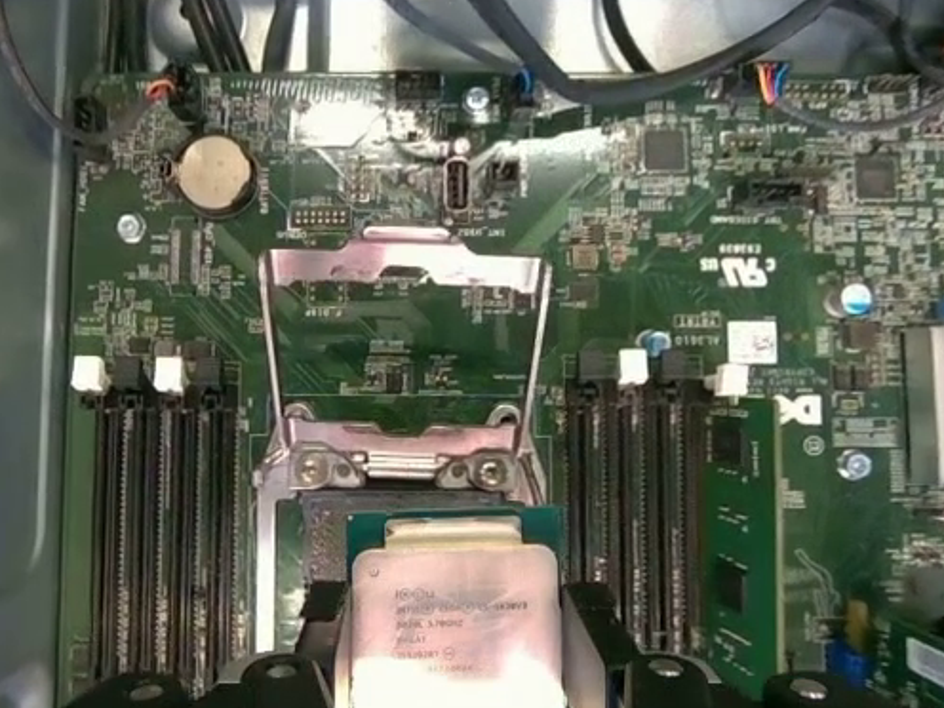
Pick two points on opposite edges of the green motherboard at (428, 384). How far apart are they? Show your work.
Real span ≈ 20.9 cm
Endpoints: (108, 387), (904, 380)
Span in pixels = √((904 − 108)² + (387 − 380)²) = 796 px
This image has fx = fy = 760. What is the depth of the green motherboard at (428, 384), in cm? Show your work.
Depth = focal length × real span ÷ span in pixels = 760 × 20.9 ÷ 796 = 20.0 cm
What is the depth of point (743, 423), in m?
0.178
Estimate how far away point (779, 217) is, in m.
0.205
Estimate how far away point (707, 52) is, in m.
0.223
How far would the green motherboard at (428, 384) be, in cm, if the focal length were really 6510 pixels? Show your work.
Depth = focal length × real span ÷ span in pixels = 6510 × 20.9 ÷ 796 = 170.9 cm
